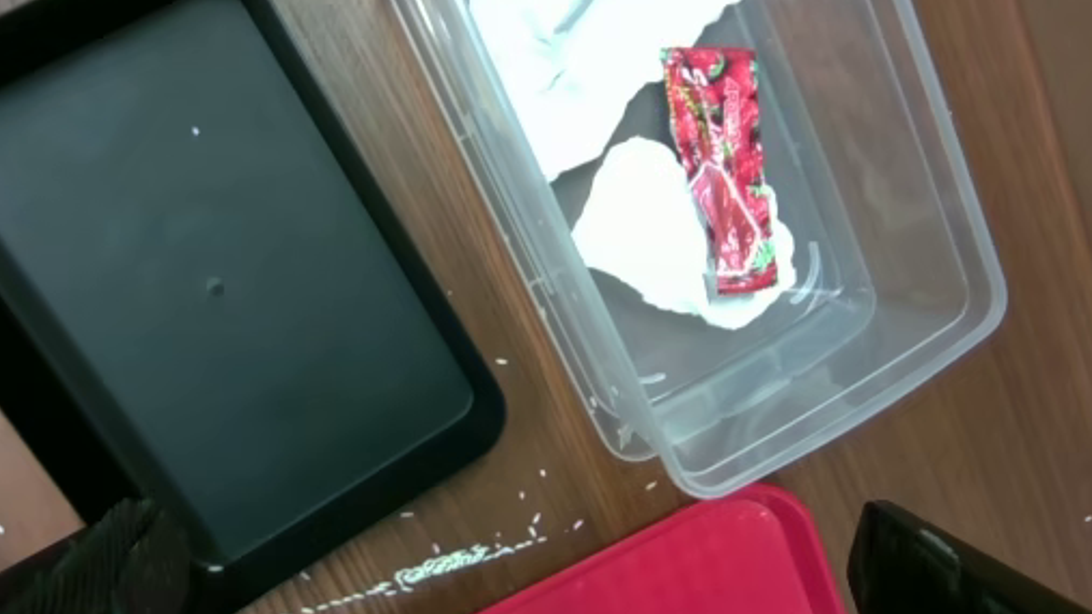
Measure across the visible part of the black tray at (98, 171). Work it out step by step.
True size ≈ 28.4 cm
Edges: (5, 16), (325, 550)
Size in the image = √((325 − 5)² + (550 − 16)²) = 623 px
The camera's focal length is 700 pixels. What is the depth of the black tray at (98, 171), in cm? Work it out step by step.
Depth = focal length × true size ÷ size in the image = 700 × 28.4 ÷ 623 = 31.9 cm
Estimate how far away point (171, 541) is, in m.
0.093
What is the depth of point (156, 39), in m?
0.330
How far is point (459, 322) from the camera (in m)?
0.368
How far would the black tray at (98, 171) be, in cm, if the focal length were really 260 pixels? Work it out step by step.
Depth = focal length × true size ÷ size in the image = 260 × 28.4 ÷ 623 = 11.9 cm
